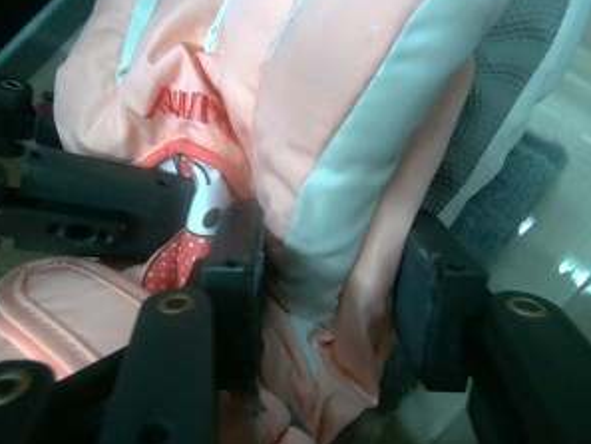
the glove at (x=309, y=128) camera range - 7.1 centimetres
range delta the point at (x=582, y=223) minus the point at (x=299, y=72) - 9.2 centimetres
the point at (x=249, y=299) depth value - 7.3 centimetres
